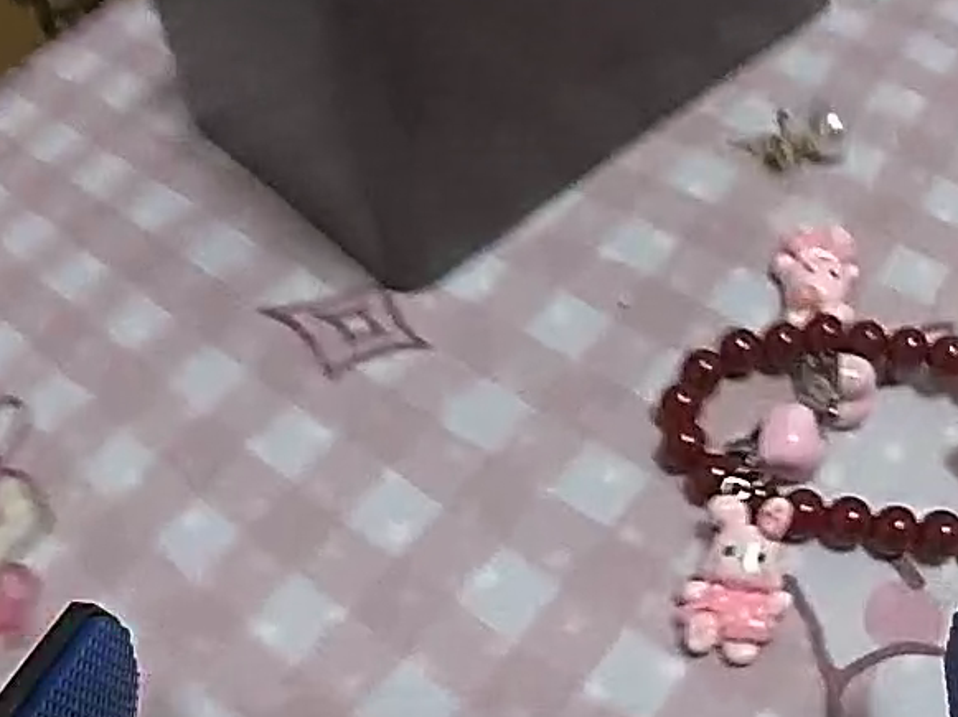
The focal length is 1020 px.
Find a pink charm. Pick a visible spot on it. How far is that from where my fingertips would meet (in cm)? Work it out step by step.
Where the fingertips would meet: pixel (529, 601), depth ~ 13.1 cm
Pink charm: pixel (726, 609), depth ~ 14.8 cm
Forward = object depth - fingertip depth = 14.8 - 13.1 = 1.7 cm
Right of the fingertips ~ 2.9 cm
Down from the fingertips ~ 0.6 cm
Straight-line distance = sqrt(forward**2 + right**2 + down**2) = sqrt(1.7**2 + 2.9**2 + 0.6**2) = 3.4 cm
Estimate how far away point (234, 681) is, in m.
0.15
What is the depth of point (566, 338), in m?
0.19
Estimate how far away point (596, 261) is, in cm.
20.1
